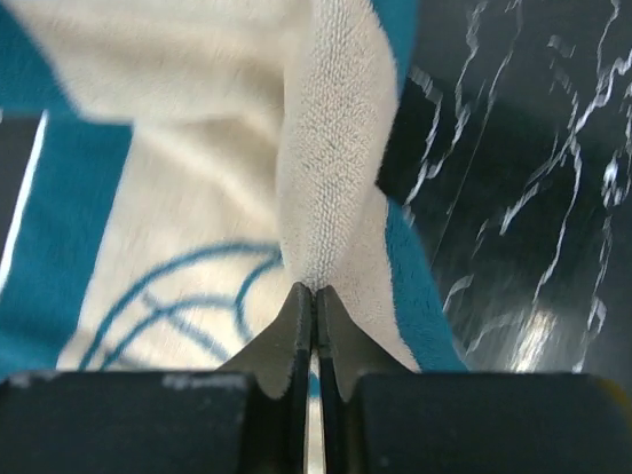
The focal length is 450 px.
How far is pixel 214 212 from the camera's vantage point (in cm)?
23.0

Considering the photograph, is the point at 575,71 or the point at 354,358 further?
the point at 575,71

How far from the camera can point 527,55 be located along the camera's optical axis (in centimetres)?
22.0

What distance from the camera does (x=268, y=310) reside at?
0.230m

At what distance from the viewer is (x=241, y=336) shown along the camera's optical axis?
0.235 meters

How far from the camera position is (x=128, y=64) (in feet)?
0.704

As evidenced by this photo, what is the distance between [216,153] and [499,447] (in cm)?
21.2

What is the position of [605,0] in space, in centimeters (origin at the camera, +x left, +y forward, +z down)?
(-14.1, 21.5, -11.5)

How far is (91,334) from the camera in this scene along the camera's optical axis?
241mm

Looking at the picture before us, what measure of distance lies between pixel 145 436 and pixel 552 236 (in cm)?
23.6

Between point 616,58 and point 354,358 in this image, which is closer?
point 354,358

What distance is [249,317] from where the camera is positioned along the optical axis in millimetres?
233

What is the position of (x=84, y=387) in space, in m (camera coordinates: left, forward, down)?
(0.018, 0.034, 0.011)

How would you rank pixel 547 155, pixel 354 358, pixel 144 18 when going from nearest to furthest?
pixel 354 358
pixel 144 18
pixel 547 155

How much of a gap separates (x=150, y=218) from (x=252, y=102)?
81 millimetres

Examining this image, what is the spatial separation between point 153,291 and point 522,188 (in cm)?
19.8

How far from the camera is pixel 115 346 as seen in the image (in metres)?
0.241

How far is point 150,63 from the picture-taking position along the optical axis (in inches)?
8.34

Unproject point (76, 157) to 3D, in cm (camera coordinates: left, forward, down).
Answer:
(12.7, 23.6, -4.2)

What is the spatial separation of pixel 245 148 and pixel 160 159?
0.046 meters

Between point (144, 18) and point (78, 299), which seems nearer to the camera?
point (144, 18)

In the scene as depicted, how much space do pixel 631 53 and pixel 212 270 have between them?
0.235 meters

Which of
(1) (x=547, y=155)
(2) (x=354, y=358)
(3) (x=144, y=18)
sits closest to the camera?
(2) (x=354, y=358)
